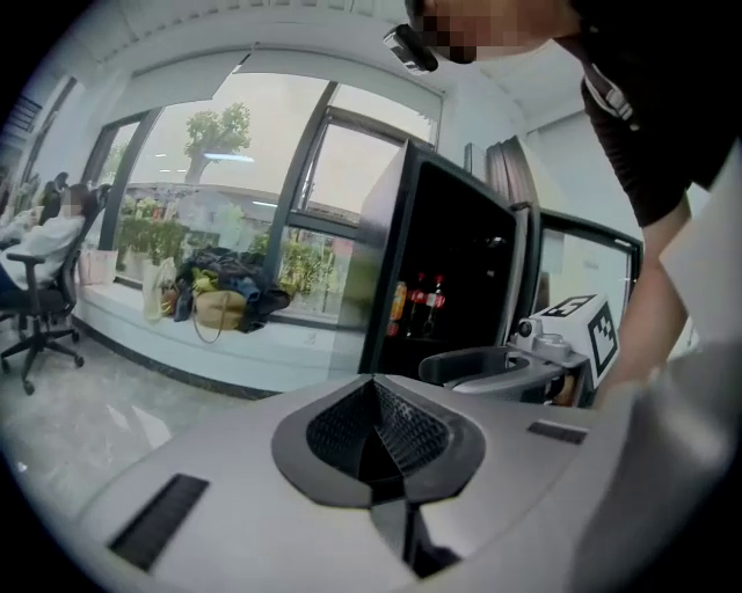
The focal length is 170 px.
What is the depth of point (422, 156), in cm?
27.2
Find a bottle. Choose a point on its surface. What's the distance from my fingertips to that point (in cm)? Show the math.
Where the fingertips would meet: pixel (384, 373), depth: about 11.0 cm
Bottle: pixel (415, 295), depth: about 53.2 cm
Ahead = object depth - fingertip depth = 53.2 - 11.0 = 42.2 cm
Right of the fingertips: about 12.7 cm
Down from the fingertips: about -4.4 cm
Distance = sqrt(ahead^2 + right^2 + down^2) = sqrt(42.2^2 + 12.7^2 + (-4.4)^2) = 44.3 cm
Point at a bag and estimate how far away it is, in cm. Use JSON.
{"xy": [220, 309], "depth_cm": 67.7}
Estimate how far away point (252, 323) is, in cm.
81.5
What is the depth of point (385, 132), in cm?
100.9
